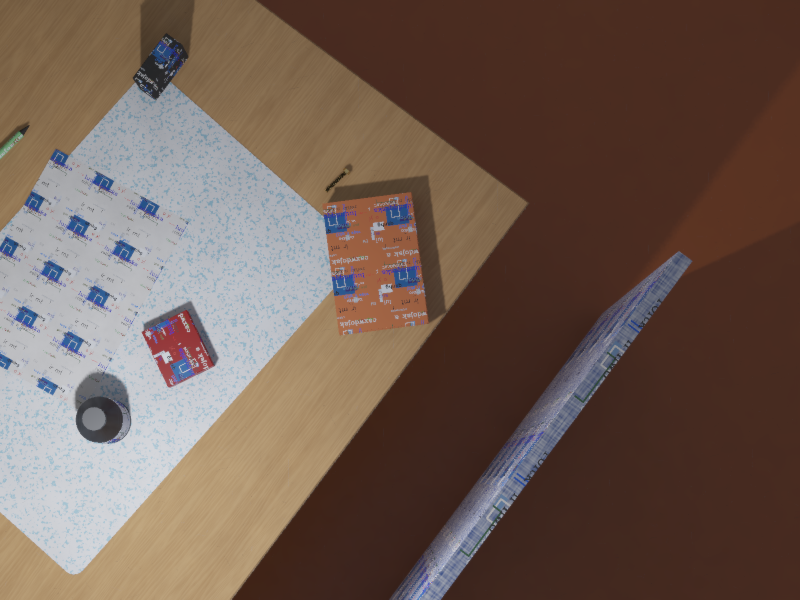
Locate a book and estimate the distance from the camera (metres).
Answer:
[375, 263], 2.979 metres

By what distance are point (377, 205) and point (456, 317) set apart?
2.301 feet

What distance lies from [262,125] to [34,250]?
0.36m

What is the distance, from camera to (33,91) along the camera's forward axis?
303.1 centimetres

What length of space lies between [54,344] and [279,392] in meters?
0.31

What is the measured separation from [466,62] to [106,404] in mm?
1090

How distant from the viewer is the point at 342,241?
298.2 centimetres

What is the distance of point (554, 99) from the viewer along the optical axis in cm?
368.6

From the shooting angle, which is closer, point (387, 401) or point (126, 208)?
point (126, 208)

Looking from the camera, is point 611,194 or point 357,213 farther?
point 611,194

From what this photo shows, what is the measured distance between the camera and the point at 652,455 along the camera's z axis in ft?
11.94

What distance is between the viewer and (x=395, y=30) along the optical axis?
369.6 centimetres

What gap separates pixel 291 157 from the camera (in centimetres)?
302.3

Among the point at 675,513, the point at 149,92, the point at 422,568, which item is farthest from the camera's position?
the point at 675,513

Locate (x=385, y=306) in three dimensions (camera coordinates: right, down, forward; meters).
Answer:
(-0.020, 0.009, 2.974)

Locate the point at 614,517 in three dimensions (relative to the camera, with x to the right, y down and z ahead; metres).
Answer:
(0.354, 0.359, 3.631)

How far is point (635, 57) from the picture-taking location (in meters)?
3.69

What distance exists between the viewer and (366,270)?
9.772 ft
